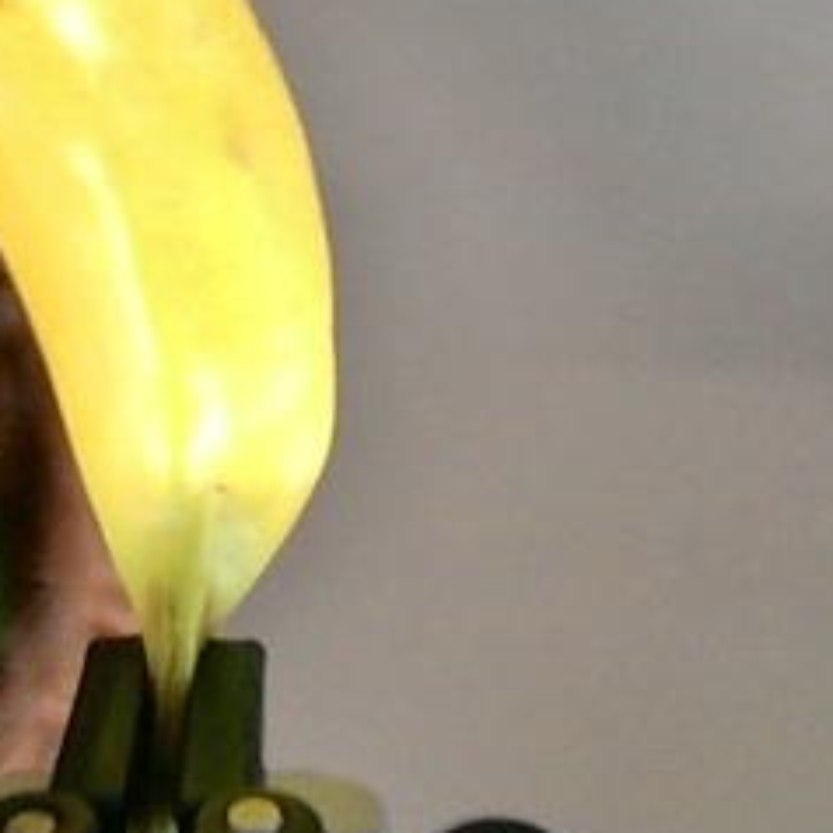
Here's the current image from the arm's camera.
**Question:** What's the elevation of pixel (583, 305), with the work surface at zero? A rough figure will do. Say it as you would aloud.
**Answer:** zero centimetres

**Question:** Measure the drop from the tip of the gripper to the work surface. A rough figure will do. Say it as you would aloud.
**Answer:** fifteen centimetres

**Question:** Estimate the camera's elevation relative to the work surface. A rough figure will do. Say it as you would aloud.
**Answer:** twenty-seven centimetres

